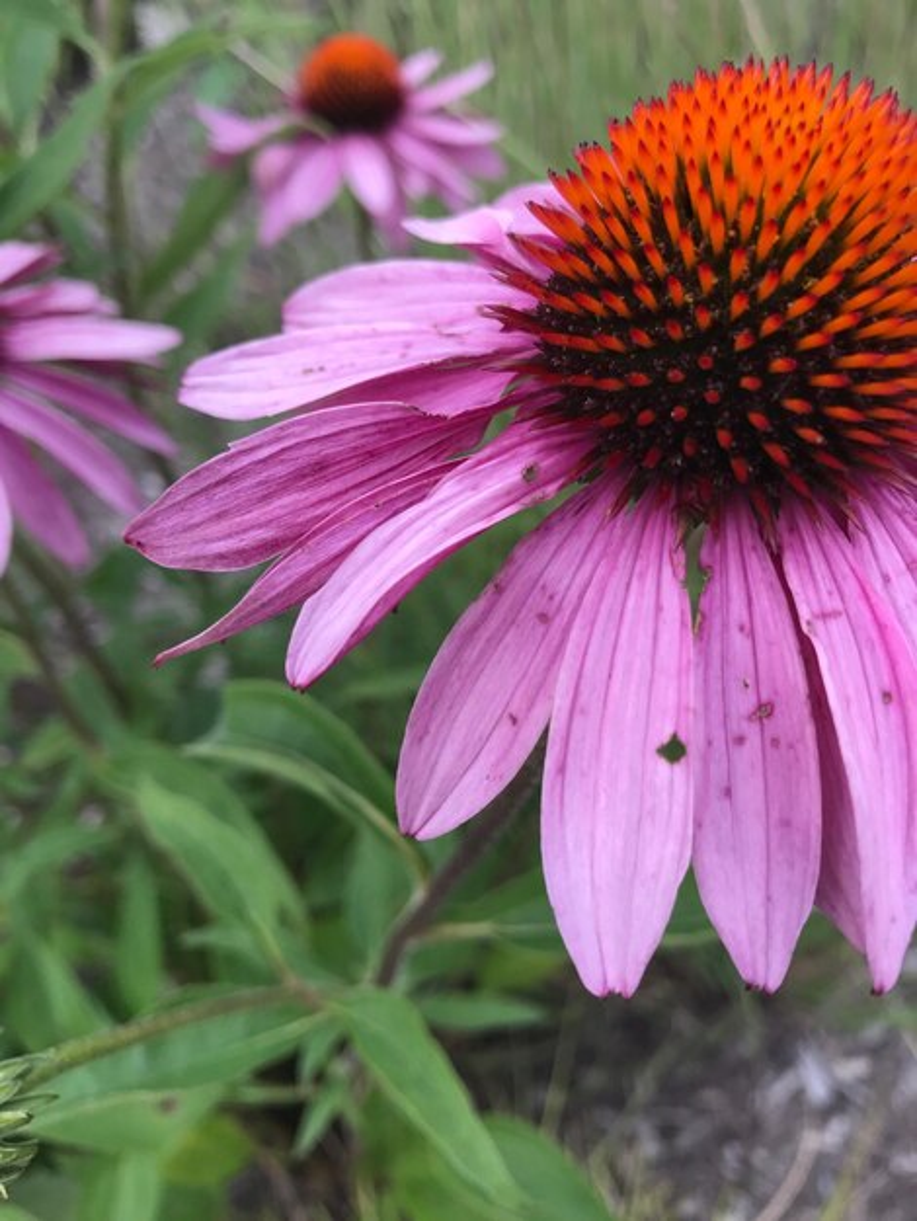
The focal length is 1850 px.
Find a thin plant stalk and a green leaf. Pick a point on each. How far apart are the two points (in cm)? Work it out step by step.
Thin plant stalk: at (457, 868), depth: about 24.5 cm
Green leaf: at (194, 1054), depth: about 25.6 cm
Offset across the image: about 4.5 cm
Depth offset = 25.6 - 24.5 = 1.1 cm
Straight-line distance = sqrt(offset across the image^2 + depth offset^2) = sqrt(4.5^2 + 1.1^2) = 4.6 cm
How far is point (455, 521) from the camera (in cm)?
21.2
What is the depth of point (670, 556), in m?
0.222
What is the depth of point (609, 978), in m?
0.202
